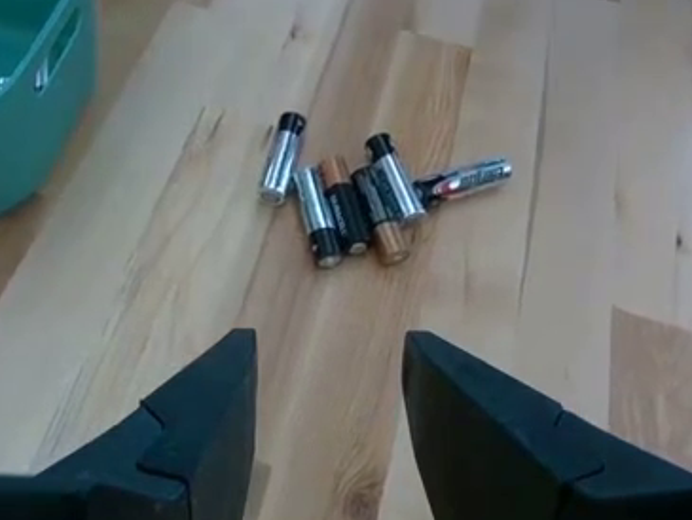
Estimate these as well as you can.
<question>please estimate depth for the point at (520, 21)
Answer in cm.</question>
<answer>Depth: 38.9 centimeters.</answer>
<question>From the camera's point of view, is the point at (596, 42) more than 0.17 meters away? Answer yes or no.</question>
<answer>Yes.</answer>
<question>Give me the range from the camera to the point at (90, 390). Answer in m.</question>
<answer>That's 0.236 meters.</answer>
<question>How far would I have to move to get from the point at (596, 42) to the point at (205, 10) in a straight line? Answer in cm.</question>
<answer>roughly 23.7 centimeters</answer>
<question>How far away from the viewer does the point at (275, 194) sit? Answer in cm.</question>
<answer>About 28.5 centimeters from the camera.</answer>
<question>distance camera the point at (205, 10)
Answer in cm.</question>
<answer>Its depth is about 34.9 centimeters.</answer>
